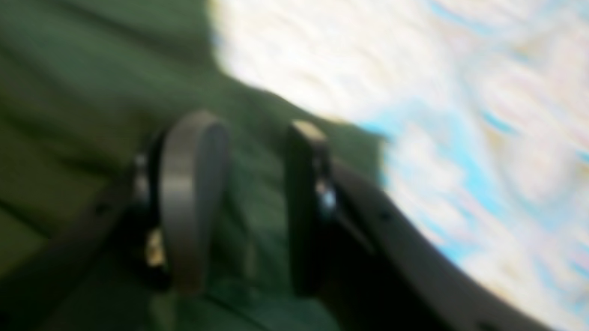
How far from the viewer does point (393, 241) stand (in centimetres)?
7.6

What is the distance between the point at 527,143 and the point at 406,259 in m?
0.188

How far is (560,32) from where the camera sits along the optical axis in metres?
0.229

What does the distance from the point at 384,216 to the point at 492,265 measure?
0.172m

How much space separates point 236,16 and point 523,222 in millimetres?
180

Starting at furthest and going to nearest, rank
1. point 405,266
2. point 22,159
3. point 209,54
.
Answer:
point 209,54 → point 22,159 → point 405,266

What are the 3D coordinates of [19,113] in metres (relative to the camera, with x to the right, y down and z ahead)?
(-0.116, -0.022, 0.160)

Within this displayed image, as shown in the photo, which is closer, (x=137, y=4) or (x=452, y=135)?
(x=137, y=4)

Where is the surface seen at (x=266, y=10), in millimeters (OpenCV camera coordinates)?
(-14, -73, 196)

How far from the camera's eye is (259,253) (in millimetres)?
178

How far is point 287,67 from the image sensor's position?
200 millimetres

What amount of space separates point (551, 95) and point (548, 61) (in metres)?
0.017

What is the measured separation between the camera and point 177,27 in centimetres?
18.8

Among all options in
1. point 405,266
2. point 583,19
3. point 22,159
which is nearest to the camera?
point 405,266

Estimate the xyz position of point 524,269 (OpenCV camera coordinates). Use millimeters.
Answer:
(118, 54, 230)

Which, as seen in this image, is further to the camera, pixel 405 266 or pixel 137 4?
pixel 137 4

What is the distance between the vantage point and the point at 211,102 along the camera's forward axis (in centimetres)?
19.0

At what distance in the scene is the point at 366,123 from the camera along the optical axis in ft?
0.686

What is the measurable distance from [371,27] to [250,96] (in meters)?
0.068

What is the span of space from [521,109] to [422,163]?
59 mm

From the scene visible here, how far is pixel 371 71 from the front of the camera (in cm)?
20.9

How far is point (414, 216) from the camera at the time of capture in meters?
0.217

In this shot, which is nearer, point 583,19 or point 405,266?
point 405,266
